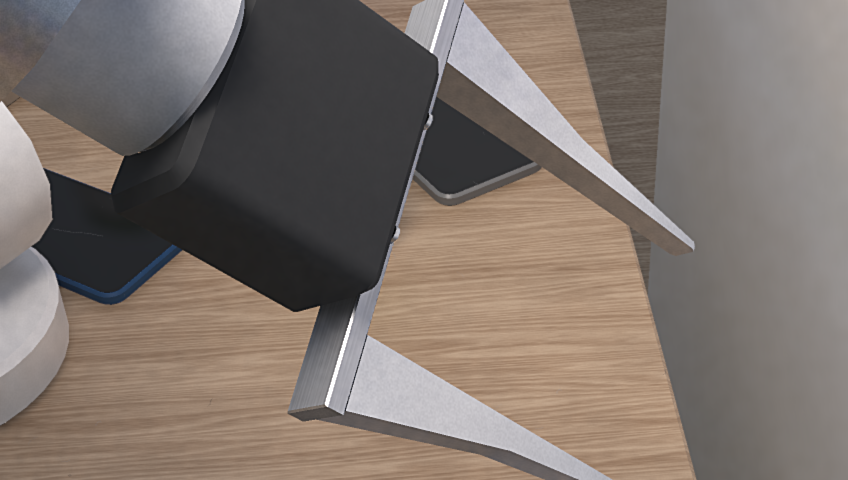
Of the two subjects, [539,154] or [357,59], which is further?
[539,154]

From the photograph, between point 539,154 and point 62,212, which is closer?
point 539,154

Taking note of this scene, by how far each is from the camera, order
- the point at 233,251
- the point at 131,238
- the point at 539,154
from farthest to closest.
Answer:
the point at 131,238 → the point at 539,154 → the point at 233,251

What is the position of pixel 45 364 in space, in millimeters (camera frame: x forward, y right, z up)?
(714, -188, -62)

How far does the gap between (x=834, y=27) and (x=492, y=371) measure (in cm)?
29.2

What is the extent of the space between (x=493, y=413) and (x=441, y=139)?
49.8 cm

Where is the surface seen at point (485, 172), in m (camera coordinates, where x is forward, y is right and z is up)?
(0.838, 0.036, 0.039)

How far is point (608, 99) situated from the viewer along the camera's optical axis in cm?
253.4

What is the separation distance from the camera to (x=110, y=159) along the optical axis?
2.889 feet

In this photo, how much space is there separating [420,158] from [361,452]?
22.9 centimetres

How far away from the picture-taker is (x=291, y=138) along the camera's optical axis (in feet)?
1.111

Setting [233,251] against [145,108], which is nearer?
[145,108]

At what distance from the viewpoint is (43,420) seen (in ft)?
2.316

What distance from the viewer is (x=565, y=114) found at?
0.896 meters

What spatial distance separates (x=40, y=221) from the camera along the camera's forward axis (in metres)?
0.705

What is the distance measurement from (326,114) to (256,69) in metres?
0.021

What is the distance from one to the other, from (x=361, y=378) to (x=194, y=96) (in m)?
0.081

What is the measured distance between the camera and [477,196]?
832 millimetres

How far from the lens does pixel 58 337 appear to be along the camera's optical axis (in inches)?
28.58

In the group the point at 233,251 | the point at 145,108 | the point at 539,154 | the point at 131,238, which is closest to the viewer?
the point at 145,108

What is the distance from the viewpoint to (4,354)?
2.274ft

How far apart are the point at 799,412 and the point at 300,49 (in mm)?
687

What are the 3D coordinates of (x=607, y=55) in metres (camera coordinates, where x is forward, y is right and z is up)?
(2.650, 0.339, 0.340)
